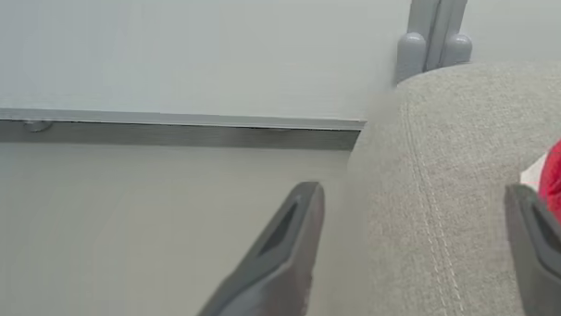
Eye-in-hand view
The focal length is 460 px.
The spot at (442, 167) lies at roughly 277 millimeters from the camera.
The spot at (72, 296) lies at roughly 606 millimeters from the camera.
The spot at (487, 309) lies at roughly 203 millimeters from the camera.
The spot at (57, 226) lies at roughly 684 millimeters from the camera.
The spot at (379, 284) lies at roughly 271 millimeters from the camera.
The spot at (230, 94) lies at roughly 700 millimeters from the camera.
